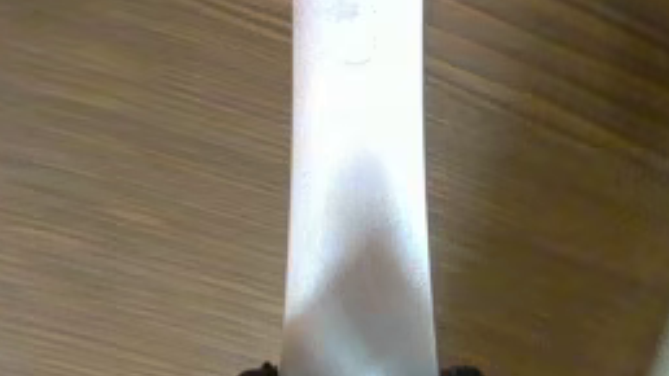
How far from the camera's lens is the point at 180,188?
172 millimetres

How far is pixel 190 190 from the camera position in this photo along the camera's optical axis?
0.17 meters

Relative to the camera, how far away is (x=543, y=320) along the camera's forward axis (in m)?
0.19

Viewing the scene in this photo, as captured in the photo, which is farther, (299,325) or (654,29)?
(654,29)

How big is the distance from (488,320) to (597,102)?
0.05 m

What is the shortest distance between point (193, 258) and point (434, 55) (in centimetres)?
6.5

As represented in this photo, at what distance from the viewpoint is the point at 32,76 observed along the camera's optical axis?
0.16m

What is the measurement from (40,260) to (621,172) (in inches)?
4.82

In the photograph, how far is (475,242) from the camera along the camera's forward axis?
182 millimetres

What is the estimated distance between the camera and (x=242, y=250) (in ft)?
0.58

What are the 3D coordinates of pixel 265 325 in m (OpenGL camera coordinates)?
(-0.014, -0.029, -0.183)

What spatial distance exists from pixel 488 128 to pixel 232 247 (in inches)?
2.31

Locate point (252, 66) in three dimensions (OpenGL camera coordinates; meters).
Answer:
(-0.016, 0.024, -0.167)

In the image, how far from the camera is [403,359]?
9.6 centimetres

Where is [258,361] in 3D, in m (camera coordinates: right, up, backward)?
(-0.016, -0.037, -0.185)

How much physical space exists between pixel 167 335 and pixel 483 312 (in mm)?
68

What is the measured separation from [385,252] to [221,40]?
0.273ft

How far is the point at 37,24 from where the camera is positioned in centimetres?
16.1

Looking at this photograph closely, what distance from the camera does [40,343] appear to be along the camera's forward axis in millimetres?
180
